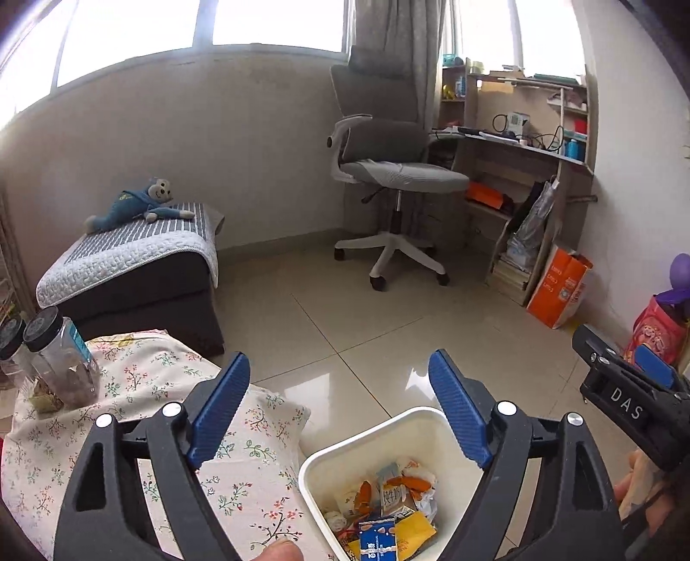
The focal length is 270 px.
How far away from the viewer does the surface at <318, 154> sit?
Roughly 121.0 cm.
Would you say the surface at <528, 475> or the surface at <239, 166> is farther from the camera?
The surface at <239, 166>.
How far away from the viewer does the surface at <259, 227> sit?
Roughly 125.6 cm.
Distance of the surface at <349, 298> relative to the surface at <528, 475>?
Roughly 87.1 cm.
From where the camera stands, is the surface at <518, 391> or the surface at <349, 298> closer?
The surface at <518, 391>.
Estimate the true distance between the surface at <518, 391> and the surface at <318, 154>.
Roughly 131.1 cm.
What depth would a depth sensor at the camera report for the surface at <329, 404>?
Roughly 63.1 cm.
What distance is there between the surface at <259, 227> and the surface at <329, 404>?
Roughly 93.6 cm.
